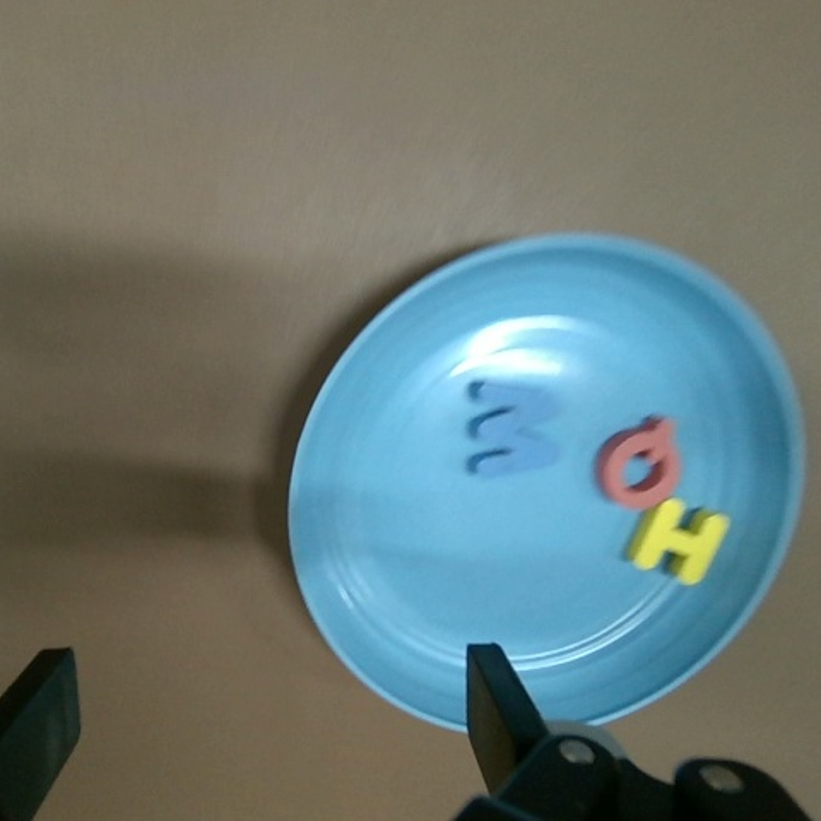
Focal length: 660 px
- the blue plate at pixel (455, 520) relative to gripper: 3 inches to the right, 0 inches up, 4 inches forward
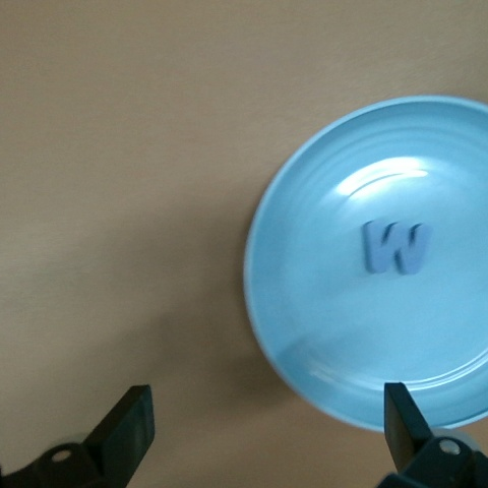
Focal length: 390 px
- the blue plate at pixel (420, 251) relative to gripper: 3 inches to the right, 2 inches up, 3 inches forward
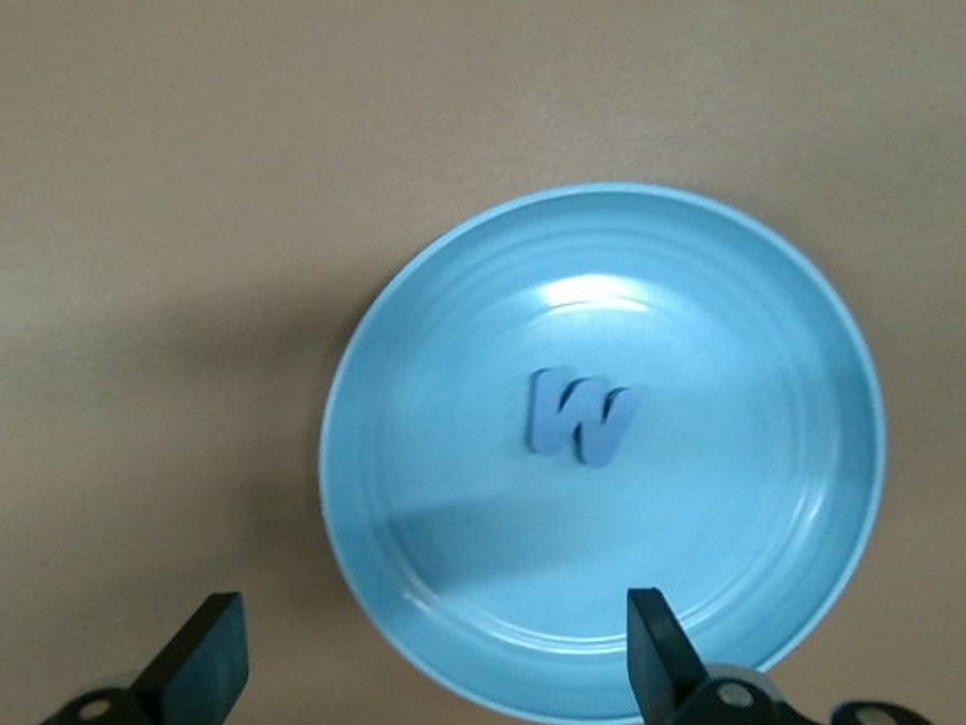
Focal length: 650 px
- the blue plate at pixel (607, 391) relative to gripper: 2 inches to the right, 2 inches up, 3 inches forward
